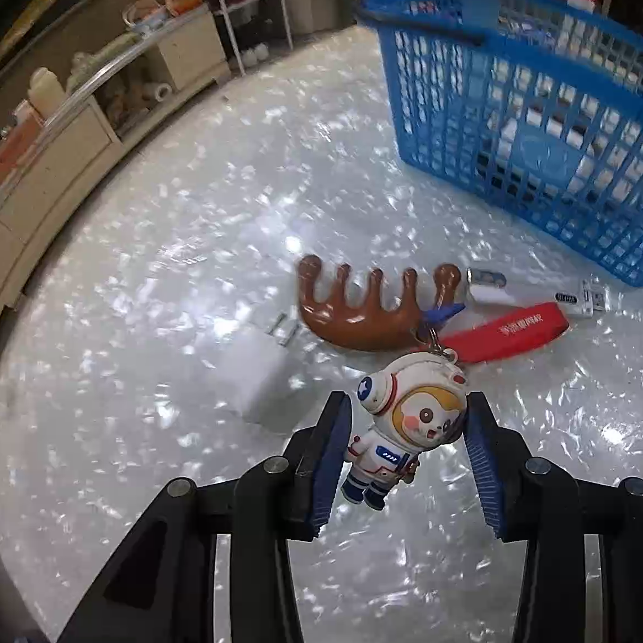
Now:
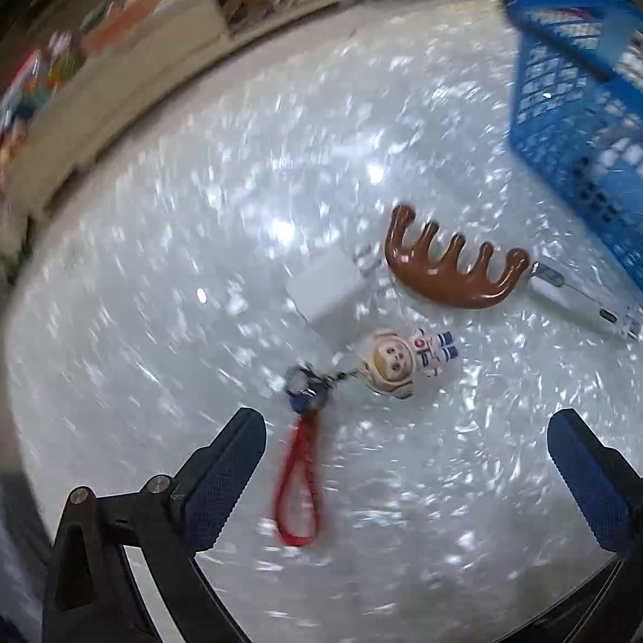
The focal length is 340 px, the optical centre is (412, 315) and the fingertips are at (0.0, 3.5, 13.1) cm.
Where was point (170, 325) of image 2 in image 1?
[113, 454]
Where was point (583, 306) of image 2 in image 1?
[535, 297]
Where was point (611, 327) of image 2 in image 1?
[573, 308]
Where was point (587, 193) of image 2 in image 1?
[499, 179]
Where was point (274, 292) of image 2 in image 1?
[200, 391]
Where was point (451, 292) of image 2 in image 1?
[385, 334]
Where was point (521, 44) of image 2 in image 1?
[384, 44]
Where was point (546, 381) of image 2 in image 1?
[524, 392]
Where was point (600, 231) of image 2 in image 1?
[526, 214]
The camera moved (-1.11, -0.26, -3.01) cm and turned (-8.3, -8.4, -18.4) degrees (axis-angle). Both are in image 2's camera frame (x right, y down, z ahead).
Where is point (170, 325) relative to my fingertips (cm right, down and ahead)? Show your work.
Same point in image 1: (113, 454)
Lens distortion: too large to triangulate
Estimated depth ~ 23.3 cm
Right of the camera ~ -20.4 cm
Down from the camera ~ 0.9 cm
Offset = (right, down, depth) - fingertips = (-20.4, 0.9, 23.3) - (0.0, 3.5, 13.1) = (-20.4, -2.6, 10.2) cm
Would the fingertips close on that exact spot? no
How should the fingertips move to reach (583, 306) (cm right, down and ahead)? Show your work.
Same point in image 1: (535, 297)
Lens distortion: too large to triangulate
Estimated depth ~ 21.9 cm
Right of the camera ~ 12.1 cm
Down from the camera ~ -0.6 cm
Offset = (right, down, depth) - fingertips = (12.1, -0.6, 21.9) - (0.0, 3.5, 13.1) = (12.1, -4.1, 8.8) cm
Would the fingertips close on that exact spot? no
